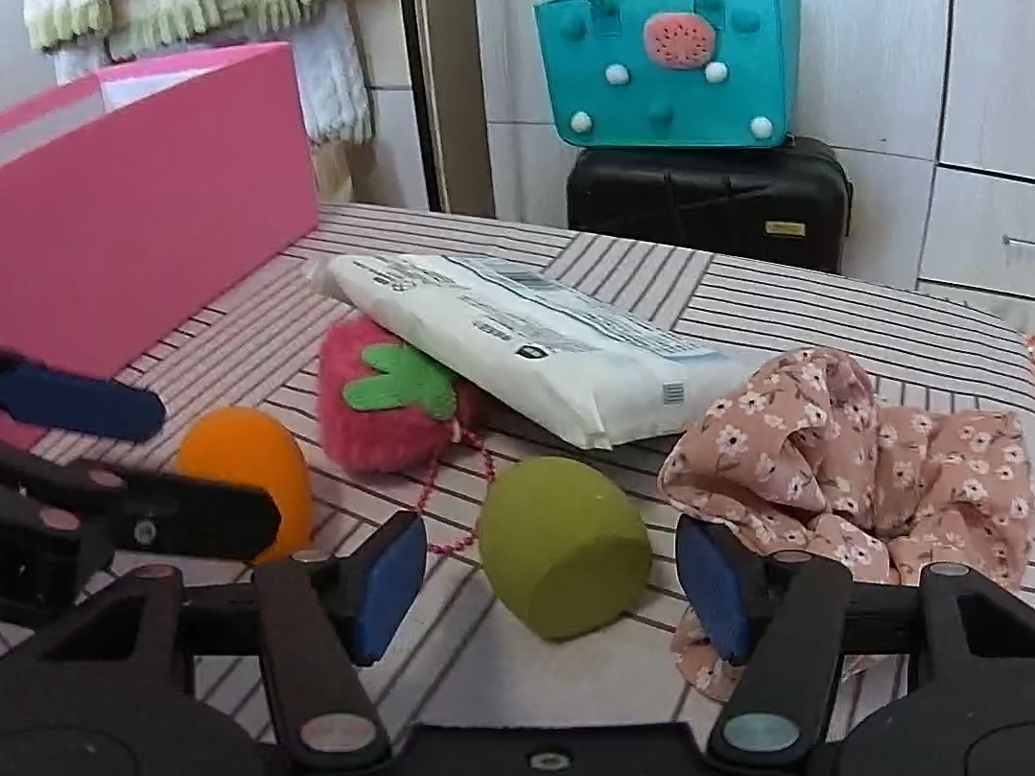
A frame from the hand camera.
Question: depth from camera for the green sponge
Roughly is fine.
Answer: 6 inches

Question: How far does the camera sit from the teal tote bag? Roughly is fine.
Answer: 30 inches

Question: I'd like the distance from the camera to the black suitcase. Roughly is fine.
Answer: 30 inches

